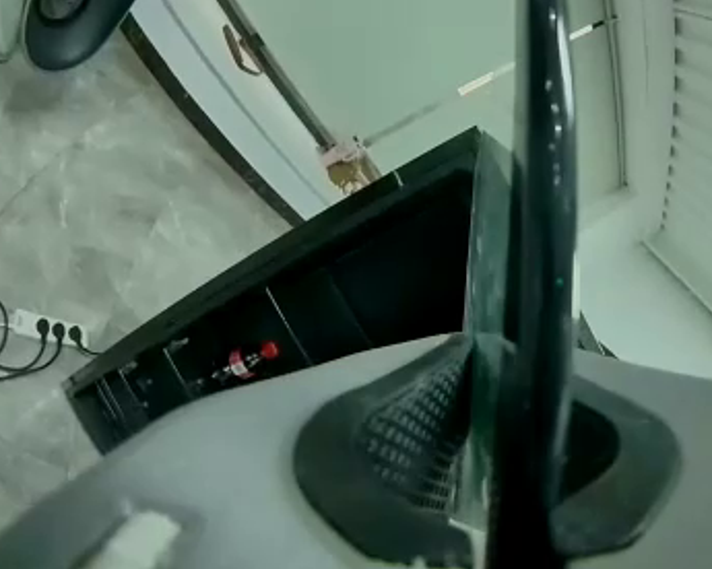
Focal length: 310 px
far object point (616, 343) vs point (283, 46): Point (616, 343).
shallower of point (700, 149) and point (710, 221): Point (700, 149).
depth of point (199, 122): 147 cm.
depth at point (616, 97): 149 cm.
